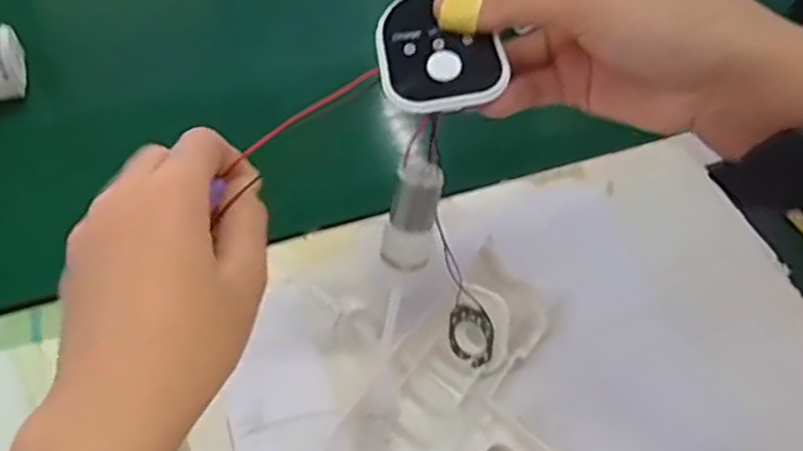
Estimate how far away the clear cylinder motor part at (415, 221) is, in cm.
36.2
